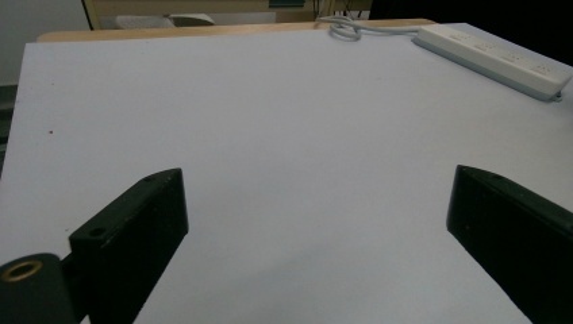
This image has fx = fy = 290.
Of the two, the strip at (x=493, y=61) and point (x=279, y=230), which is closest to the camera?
Point (x=279, y=230) sits closer.
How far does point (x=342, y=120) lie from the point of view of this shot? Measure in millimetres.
Roughly 294 millimetres.
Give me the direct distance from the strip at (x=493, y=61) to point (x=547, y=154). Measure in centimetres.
Close to 18.9 centimetres.
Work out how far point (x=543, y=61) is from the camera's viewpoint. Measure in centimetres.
I'd say 52.1 centimetres.
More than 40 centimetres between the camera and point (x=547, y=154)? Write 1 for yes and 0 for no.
0
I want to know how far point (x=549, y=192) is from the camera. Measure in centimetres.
The camera is 25.0 centimetres from point (x=549, y=192).
